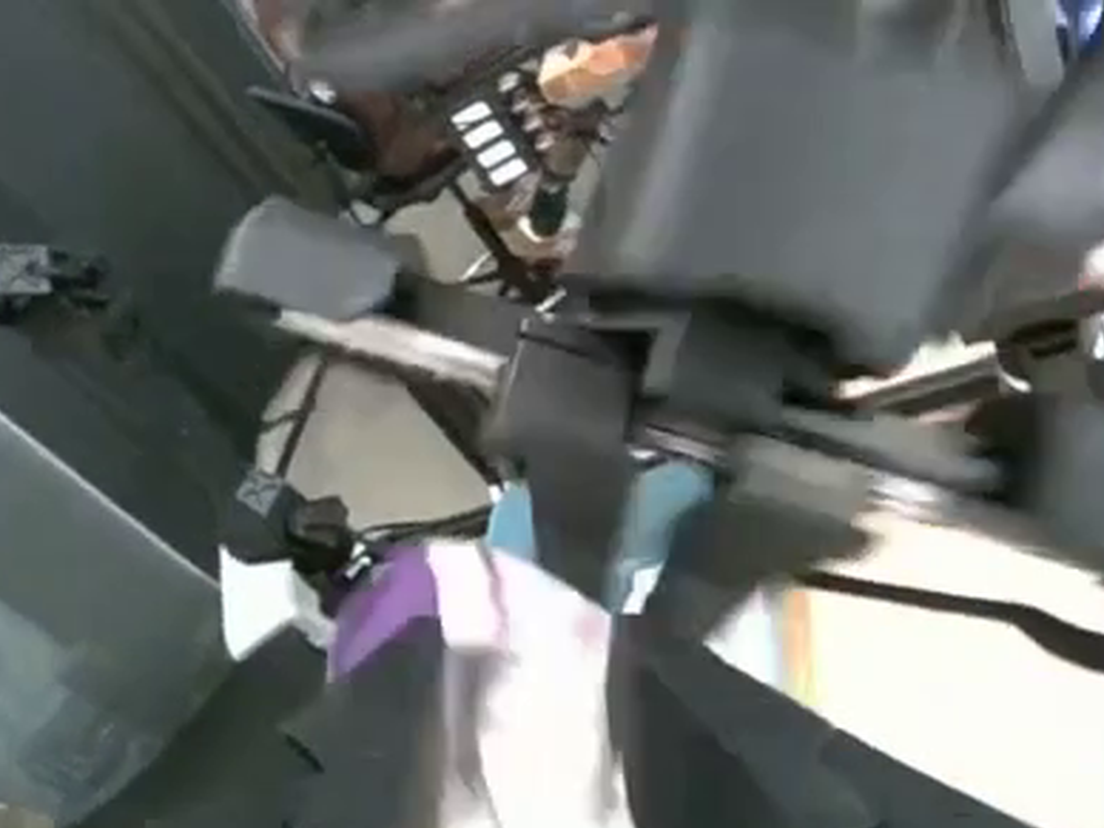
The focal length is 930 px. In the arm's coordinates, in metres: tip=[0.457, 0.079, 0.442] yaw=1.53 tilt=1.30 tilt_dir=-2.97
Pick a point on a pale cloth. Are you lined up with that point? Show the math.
Pale cloth: pixel (507, 724)
Where the gripper would land if lowered vertically: below the picture
Offset right in the picture ~ -0.011 m
Offset up in the picture ~ 0.001 m
Picture right, in the arm's axes = (cos(yaw), sin(yaw)) = (cos(1.53), sin(1.53)) = (0.041, 0.999)
Picture up, in the arm's axes = (-sin(yaw), cos(yaw)) = (-0.999, 0.041)
Move = offset right * picture right + offset up * picture up = -0.011 * (0.041, 0.999) + 0.001 * (-0.999, 0.041) = (-0.001, -0.011) m
Target = tip + move = (0.457, 0.079) + (-0.001, -0.011) = (0.456, 0.068) m
Length of the move = sqrt((-0.001)**2 + (-0.011)**2) = 0.011 m
Lined up (within 0.02 m)? 0.011 < 0.02, so yes
